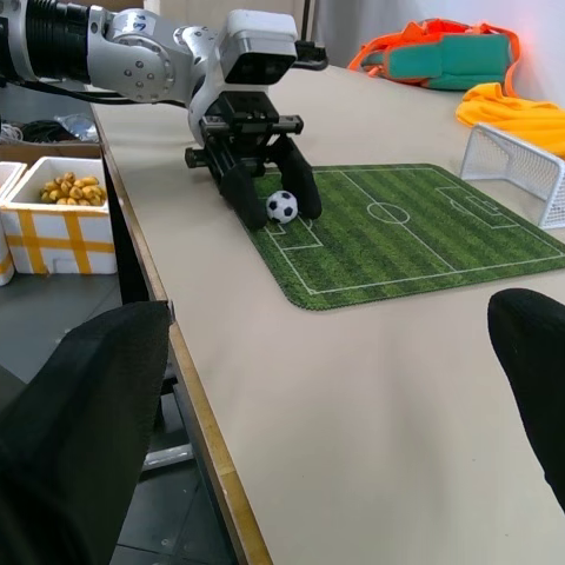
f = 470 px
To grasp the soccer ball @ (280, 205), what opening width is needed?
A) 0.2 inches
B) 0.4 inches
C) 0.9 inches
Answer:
C) 0.9 inches
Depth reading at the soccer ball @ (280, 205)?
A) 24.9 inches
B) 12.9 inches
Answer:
B) 12.9 inches
